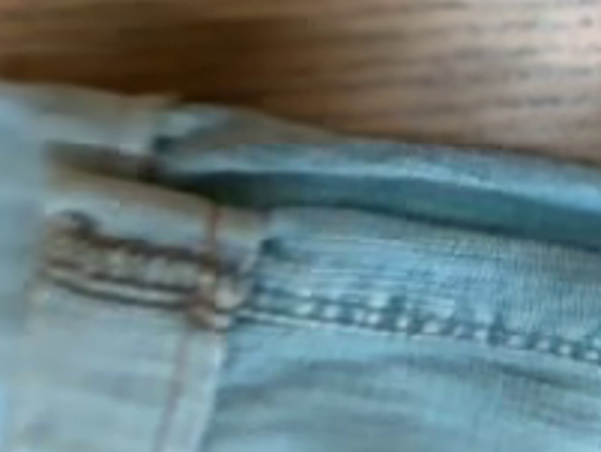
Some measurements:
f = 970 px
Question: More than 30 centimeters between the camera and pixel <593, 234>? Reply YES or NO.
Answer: NO

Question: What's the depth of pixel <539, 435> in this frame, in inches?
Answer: Around 7.4 inches

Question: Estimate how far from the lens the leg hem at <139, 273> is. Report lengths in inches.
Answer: Around 7.3 inches

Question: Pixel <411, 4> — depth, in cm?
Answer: Around 17.2 centimeters

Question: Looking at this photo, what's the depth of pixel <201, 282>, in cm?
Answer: Around 18.4 centimeters

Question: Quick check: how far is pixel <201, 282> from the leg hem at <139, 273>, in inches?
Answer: Around 0.5 inches

